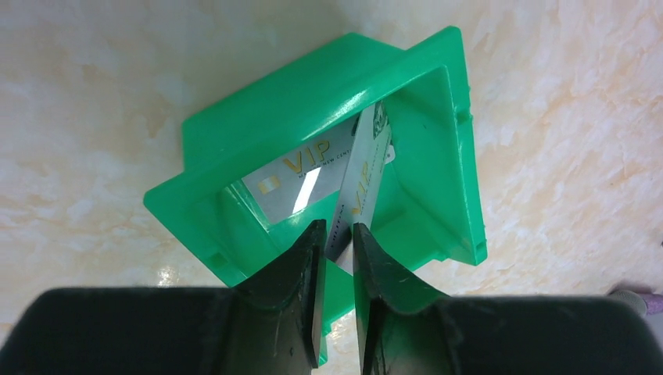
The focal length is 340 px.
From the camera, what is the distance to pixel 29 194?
0.522ft

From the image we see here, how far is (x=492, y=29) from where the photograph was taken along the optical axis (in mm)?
215

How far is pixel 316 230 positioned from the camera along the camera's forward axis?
0.416 ft

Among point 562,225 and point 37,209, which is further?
point 562,225

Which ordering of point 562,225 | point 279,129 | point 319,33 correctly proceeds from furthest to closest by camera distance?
point 562,225 > point 319,33 > point 279,129

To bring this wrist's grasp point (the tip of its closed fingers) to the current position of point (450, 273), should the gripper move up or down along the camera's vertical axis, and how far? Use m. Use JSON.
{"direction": "down", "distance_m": 0.070}

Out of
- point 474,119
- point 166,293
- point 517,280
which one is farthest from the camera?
point 517,280

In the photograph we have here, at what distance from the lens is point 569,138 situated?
30.9 cm

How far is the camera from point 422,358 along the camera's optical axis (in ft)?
0.122

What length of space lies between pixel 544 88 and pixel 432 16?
0.128m

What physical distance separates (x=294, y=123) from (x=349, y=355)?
0.312m

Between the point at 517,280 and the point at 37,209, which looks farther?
the point at 517,280

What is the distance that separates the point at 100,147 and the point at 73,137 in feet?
0.036

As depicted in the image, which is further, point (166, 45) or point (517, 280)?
point (517, 280)

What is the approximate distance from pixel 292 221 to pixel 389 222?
8.7cm

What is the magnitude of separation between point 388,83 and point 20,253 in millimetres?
201

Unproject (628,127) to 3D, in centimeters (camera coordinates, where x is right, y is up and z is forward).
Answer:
(29.6, 6.1, 33.9)

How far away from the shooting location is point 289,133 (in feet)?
0.362

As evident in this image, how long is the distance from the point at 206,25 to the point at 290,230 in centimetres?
12.4

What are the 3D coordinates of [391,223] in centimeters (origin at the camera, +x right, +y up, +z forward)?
(4.2, -2.8, 26.4)

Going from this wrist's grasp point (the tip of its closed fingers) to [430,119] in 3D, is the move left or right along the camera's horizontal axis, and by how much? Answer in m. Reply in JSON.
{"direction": "right", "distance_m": 0.041}

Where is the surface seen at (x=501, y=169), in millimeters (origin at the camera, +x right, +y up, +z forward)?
(142, 16, 291)

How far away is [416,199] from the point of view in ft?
0.749

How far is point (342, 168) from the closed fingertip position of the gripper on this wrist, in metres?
0.055

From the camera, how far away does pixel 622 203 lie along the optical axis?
16.80 inches

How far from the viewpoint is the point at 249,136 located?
110 mm

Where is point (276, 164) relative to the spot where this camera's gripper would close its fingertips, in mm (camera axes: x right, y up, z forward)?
(-32, 31, 28)
